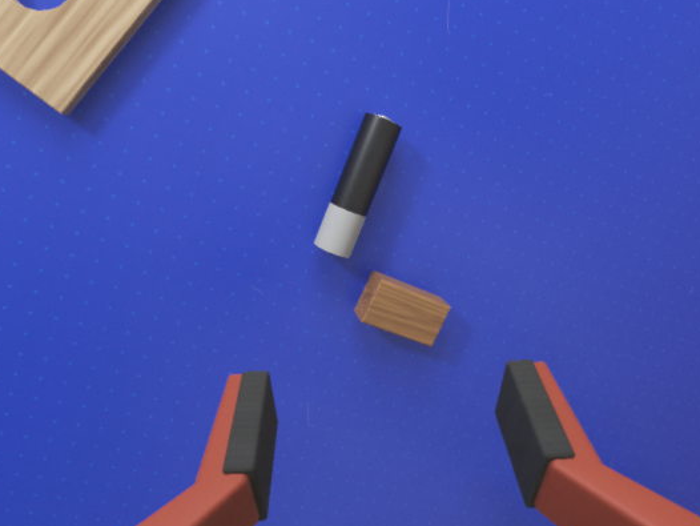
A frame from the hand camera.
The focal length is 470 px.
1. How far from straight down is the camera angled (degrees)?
Approximately 21 deg.
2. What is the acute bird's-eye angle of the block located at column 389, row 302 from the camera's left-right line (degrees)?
Approximately 25 deg.
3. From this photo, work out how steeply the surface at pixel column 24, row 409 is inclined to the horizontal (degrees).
Approximately 0 deg.
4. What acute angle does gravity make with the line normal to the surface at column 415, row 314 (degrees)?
Approximately 0 deg.
